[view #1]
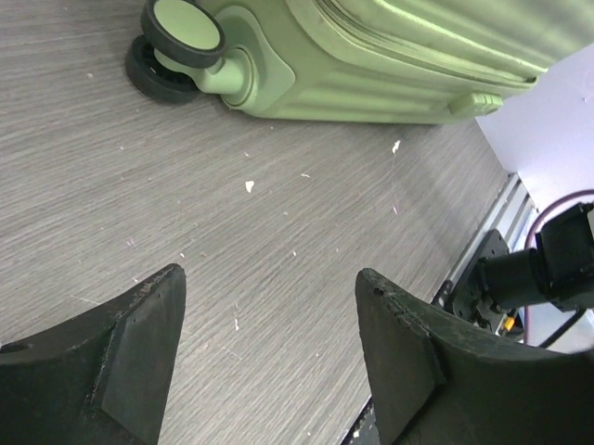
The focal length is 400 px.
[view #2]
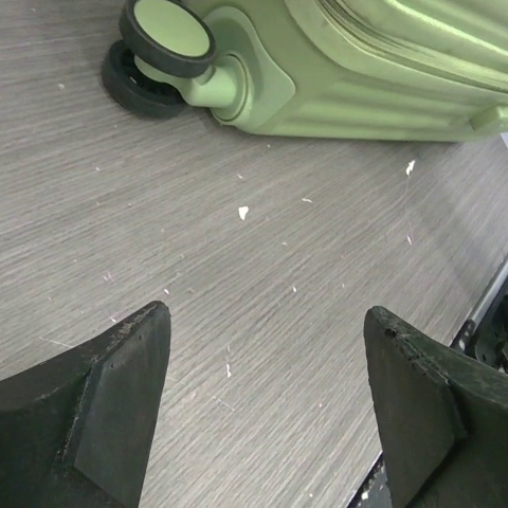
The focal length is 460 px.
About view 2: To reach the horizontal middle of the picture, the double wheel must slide right.
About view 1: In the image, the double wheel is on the left.
